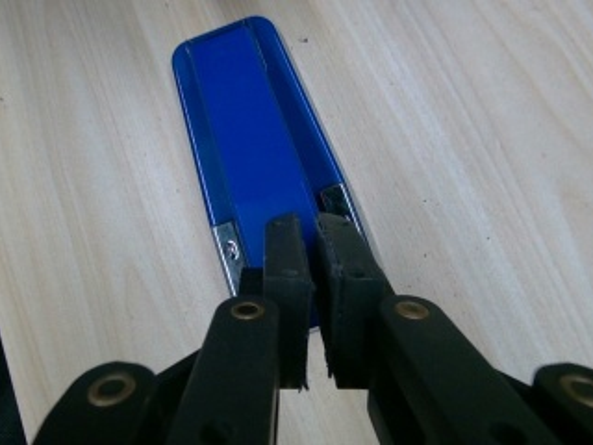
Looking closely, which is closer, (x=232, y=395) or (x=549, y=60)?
(x=232, y=395)

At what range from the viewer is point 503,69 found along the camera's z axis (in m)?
0.17

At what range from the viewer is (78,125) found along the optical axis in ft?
0.59

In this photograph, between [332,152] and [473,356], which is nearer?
[473,356]

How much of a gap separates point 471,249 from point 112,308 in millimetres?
149

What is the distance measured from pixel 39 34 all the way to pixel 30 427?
182 millimetres

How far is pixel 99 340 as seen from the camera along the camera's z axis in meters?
0.16

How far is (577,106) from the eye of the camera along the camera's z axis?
6.68 inches

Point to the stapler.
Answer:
(260, 119)

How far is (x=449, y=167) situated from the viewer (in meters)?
0.17

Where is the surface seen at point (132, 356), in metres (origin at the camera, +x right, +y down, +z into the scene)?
(-0.068, 0.056, 0.162)

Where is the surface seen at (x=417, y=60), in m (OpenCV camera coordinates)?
(0.052, -0.070, 0.177)

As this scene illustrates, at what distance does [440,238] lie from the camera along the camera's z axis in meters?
0.16

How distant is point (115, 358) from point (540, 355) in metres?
0.17

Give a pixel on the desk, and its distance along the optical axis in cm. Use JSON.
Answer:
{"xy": [480, 139], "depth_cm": 16.9}

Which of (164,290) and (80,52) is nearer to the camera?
(164,290)

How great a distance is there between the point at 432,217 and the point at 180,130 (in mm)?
114

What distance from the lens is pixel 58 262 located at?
0.559 feet

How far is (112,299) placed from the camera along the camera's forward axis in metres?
0.17
